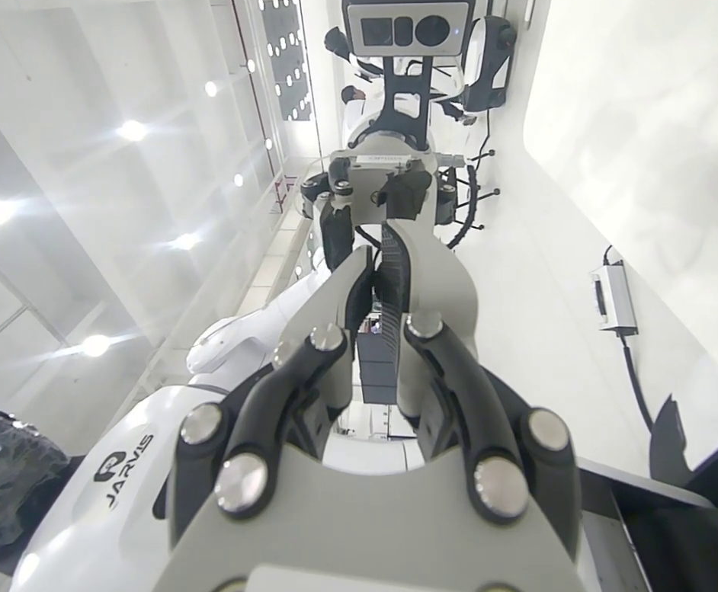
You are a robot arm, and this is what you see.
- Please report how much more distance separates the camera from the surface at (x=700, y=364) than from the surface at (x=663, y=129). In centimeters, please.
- approx. 37.7 cm
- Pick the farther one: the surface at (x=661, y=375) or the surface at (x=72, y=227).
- the surface at (x=72, y=227)
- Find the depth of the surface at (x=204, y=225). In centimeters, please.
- approx. 590.3 cm
